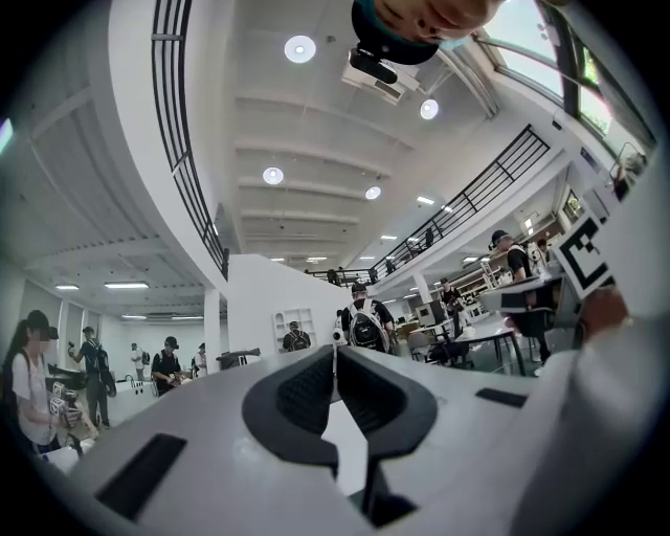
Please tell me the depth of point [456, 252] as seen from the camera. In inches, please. Approx. 174.0 in.
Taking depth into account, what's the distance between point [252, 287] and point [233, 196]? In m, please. Approx. 3.193 m.
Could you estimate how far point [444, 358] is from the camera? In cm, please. Approx. 190.1 cm.
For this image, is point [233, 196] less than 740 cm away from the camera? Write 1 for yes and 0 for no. 1
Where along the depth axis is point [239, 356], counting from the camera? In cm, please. Approx. 223.8 cm.
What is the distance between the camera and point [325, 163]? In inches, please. Approx. 201.5 in.
